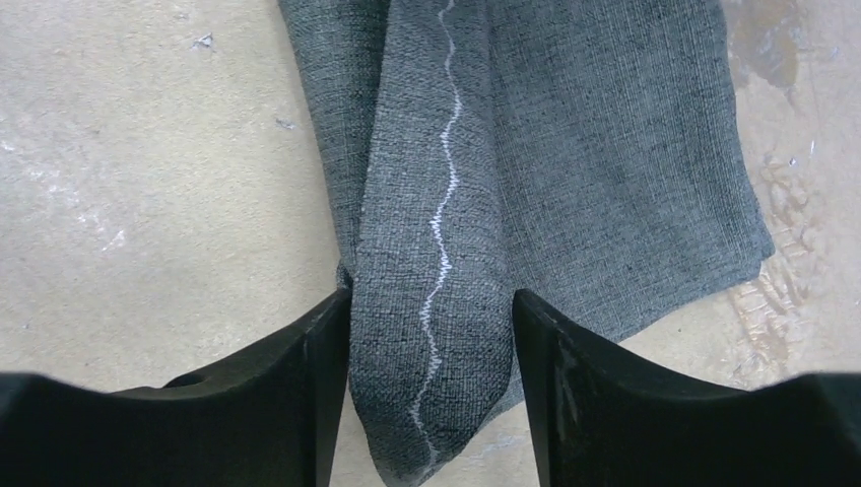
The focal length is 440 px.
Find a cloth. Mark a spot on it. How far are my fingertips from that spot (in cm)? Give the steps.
Where the fingertips would meet: at (434, 296), depth: about 15.0 cm
Cloth: at (524, 121), depth: about 16.6 cm
Ahead = object depth - fingertip depth = 16.6 - 15.0 = 1.6 cm
Right of the fingertips: about 3.4 cm
Down from the fingertips: about -6.4 cm
Total distance = sqrt(ahead^2 + right^2 + down^2) = sqrt(1.6^2 + 3.4^2 + (-6.4)^2) = 7.4 cm
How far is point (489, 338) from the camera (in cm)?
12.2
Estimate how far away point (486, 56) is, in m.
0.143
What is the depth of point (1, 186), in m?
0.141
